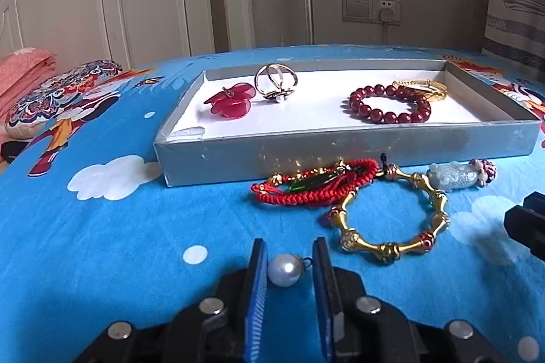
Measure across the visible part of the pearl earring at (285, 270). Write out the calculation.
Real span ≈ 1.5 cm
Edges: (284, 287), (288, 253)
Span in the image = √((288 - 284)² + (287 - 253)²) = 34 px
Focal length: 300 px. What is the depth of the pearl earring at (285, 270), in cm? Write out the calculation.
Distance = focal length · real span / span in the image = 300 · 1.5 / 34 = 13.2 cm
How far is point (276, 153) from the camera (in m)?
0.182
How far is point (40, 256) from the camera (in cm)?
13.8
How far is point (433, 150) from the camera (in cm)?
18.9
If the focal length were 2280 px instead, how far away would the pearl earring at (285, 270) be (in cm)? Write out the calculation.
Distance = focal length · real span / span in the image = 2280 · 1.5 / 34 = 100.6 cm
